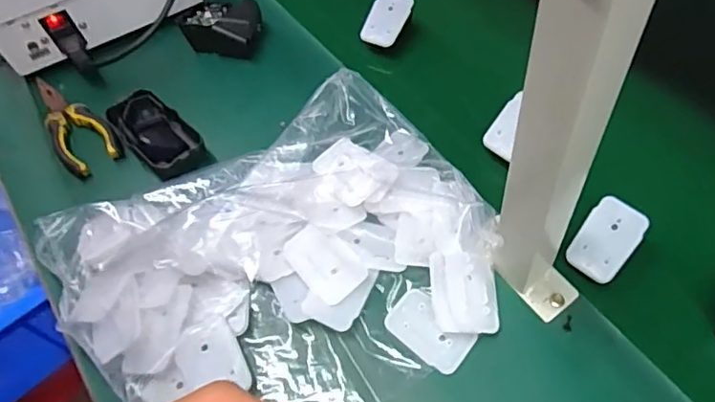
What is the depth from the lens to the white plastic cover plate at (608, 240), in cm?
47.2
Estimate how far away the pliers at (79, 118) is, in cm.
57.6
